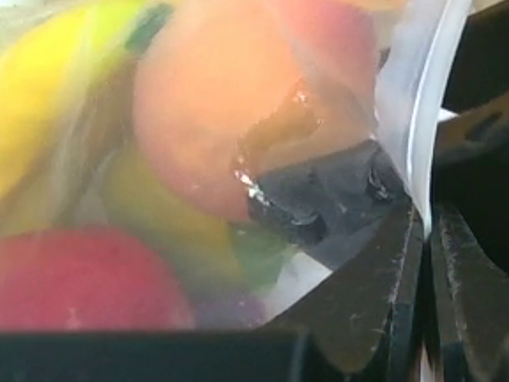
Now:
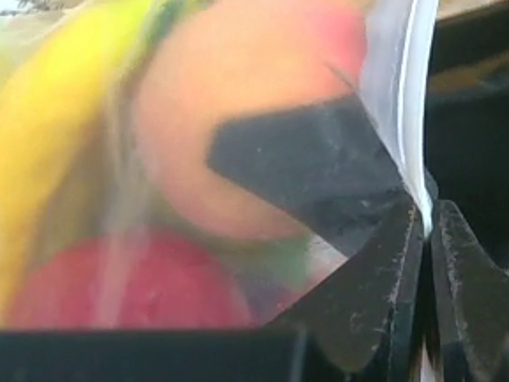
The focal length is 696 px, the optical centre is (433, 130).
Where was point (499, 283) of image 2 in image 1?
on the gripper
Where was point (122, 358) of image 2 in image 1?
on the gripper
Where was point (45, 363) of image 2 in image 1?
on the gripper
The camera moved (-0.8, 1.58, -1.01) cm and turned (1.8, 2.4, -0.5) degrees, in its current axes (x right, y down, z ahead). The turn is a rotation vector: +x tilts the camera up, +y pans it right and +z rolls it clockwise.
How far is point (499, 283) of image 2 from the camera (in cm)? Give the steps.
In image 1: it moves with the camera, so can't triangulate
Estimated depth ≈ 9.5 cm
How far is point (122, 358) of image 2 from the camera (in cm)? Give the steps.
In image 1: it moves with the camera, so can't triangulate
Estimated depth ≈ 3.2 cm
